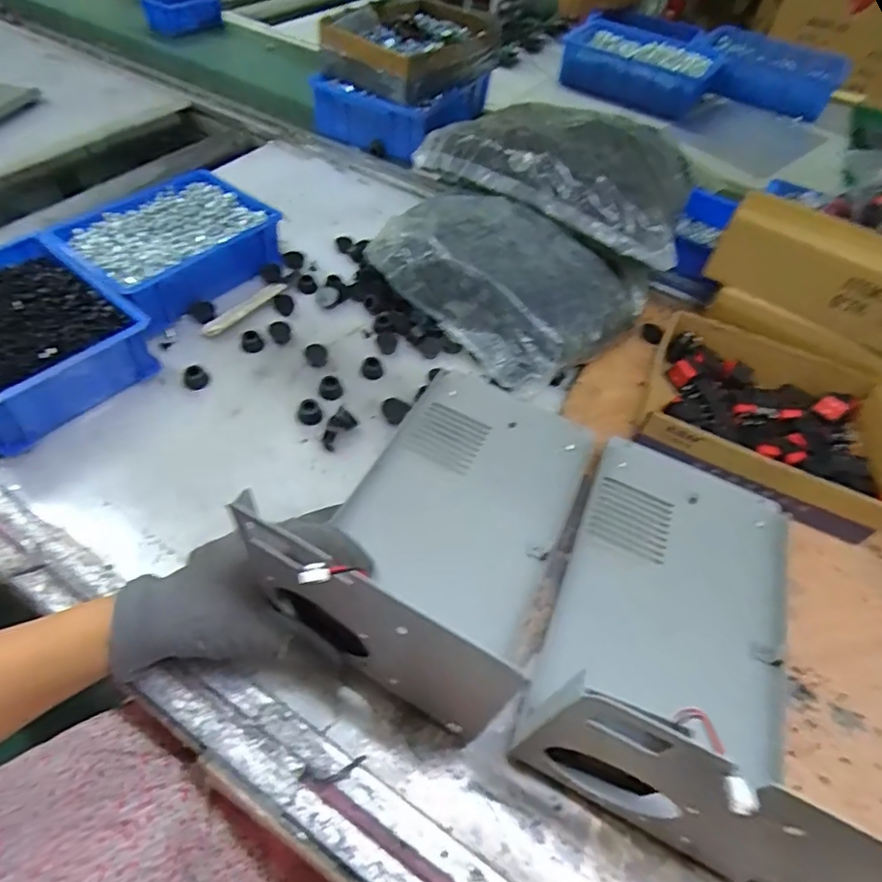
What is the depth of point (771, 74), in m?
1.174
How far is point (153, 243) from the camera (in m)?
0.577
